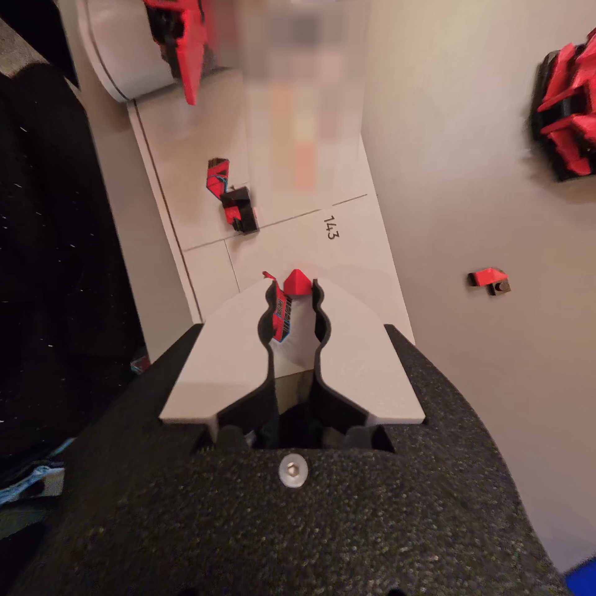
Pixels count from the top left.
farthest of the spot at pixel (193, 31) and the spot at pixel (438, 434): spot at pixel (193, 31)
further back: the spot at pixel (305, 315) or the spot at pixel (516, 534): spot at pixel (305, 315)
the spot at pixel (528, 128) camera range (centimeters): 13
